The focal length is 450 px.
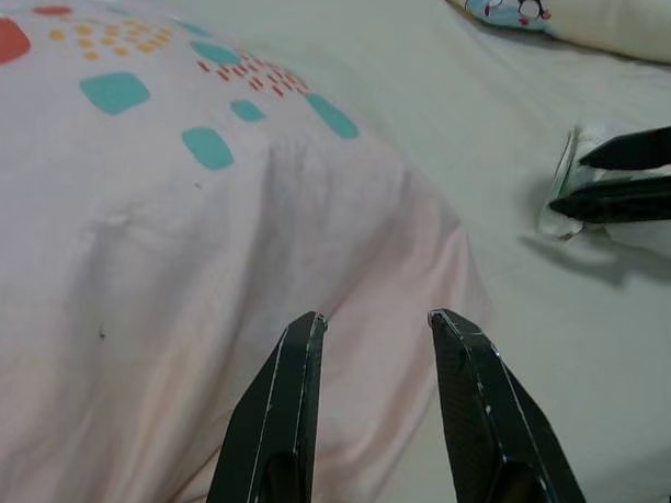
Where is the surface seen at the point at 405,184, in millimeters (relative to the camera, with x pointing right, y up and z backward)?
(42, 40, -268)

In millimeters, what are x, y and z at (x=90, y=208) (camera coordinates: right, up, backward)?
(-89, 15, -164)

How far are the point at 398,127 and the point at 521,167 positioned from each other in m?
0.122

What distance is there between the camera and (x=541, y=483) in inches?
2.45

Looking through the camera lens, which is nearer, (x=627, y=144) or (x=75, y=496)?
(x=75, y=496)

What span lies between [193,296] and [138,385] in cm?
3.8

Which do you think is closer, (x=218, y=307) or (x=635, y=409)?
(x=218, y=307)

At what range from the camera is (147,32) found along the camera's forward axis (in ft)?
0.773

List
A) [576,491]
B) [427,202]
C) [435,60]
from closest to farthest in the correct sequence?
1. [576,491]
2. [427,202]
3. [435,60]

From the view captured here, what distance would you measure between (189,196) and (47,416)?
9.0cm

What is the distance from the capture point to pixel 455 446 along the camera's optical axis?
0.087 meters

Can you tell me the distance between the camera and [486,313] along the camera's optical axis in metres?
0.288

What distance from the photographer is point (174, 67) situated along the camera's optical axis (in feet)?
0.711

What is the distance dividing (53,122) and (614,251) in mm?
355

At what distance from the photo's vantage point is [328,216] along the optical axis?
0.232m

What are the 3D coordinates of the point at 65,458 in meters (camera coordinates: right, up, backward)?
(-0.088, -0.067, -0.145)

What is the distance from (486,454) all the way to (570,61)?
57.8 centimetres

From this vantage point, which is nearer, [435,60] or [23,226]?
[23,226]

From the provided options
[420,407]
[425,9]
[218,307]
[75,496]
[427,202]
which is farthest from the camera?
[425,9]

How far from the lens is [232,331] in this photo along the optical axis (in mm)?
188

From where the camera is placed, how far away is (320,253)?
0.765 ft

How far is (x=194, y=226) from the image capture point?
179 millimetres

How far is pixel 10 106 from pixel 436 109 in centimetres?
37.5
